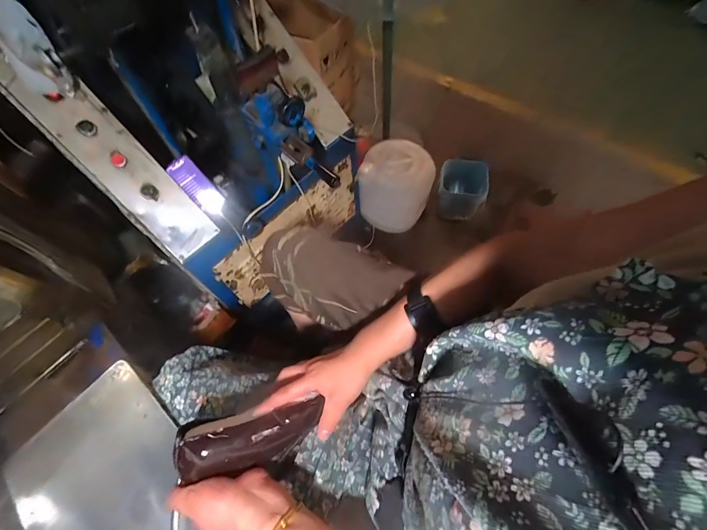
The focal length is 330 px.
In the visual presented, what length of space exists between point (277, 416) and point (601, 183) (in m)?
1.77

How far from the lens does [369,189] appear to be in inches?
57.04

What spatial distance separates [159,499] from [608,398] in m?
0.60

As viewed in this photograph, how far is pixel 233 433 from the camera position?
39.8cm

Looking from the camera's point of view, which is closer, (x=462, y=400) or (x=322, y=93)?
(x=462, y=400)

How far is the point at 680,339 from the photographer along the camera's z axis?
0.16 m

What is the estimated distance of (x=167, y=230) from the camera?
2.671ft

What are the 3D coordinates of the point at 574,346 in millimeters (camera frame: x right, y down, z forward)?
(130, 48, 194)

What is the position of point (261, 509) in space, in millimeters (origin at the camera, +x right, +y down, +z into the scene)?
(-97, 260, 348)

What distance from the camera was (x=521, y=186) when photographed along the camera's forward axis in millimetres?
1683

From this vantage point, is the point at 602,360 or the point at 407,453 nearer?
the point at 602,360

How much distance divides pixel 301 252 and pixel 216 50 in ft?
1.50

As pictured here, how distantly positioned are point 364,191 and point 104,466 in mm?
1230

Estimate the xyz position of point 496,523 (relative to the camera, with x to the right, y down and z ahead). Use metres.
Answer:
(0.076, 0.137, 0.175)

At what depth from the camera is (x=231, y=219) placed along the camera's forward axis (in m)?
0.95

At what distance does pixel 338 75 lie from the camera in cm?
135.1

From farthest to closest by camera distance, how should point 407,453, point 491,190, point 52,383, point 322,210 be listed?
point 491,190, point 322,210, point 52,383, point 407,453

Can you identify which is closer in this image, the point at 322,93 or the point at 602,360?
the point at 602,360

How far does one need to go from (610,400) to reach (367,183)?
4.376 ft

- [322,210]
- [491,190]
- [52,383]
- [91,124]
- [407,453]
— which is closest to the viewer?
[407,453]

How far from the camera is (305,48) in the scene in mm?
1179

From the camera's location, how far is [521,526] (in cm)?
16.8

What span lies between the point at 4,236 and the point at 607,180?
2031 mm
